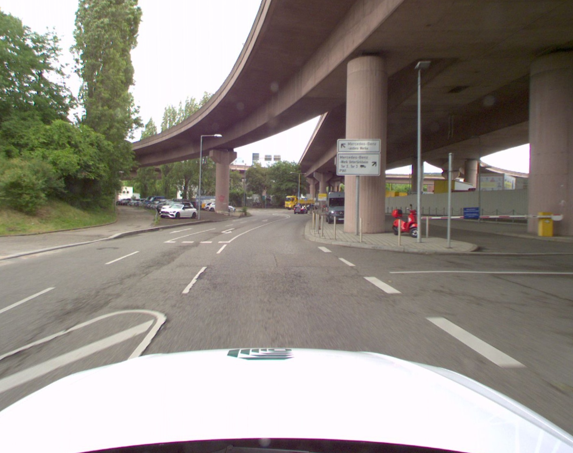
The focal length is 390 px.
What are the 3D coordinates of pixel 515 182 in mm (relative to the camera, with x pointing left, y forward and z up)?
(-23664, 43186, 4696)

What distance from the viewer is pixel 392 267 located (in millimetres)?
9897

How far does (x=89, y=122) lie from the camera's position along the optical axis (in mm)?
30493

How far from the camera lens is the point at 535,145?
66.5 ft

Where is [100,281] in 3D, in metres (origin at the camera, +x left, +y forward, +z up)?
(3.93, 8.02, -1.13)

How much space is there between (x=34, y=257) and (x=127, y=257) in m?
2.91

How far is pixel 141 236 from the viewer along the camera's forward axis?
65.8ft

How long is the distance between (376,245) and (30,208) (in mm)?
17248

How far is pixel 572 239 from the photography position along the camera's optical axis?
17.9m

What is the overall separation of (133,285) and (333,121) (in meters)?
47.0

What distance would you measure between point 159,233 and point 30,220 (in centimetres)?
667

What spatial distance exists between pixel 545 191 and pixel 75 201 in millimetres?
26747

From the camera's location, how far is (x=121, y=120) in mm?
30308

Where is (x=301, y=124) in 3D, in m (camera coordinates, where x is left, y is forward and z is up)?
(-1.35, 39.03, 10.08)

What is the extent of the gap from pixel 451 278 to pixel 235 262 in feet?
16.9

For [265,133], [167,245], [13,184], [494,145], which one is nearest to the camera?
[167,245]

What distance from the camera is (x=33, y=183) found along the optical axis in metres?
19.2

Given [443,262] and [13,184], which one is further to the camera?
[13,184]

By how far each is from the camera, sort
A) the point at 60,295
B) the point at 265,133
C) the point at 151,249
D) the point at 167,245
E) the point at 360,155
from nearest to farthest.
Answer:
the point at 60,295 → the point at 151,249 → the point at 167,245 → the point at 360,155 → the point at 265,133

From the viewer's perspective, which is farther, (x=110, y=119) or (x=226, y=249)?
(x=110, y=119)

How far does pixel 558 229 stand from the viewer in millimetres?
19693

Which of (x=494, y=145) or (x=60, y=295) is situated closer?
(x=60, y=295)

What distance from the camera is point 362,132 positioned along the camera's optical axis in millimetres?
19176
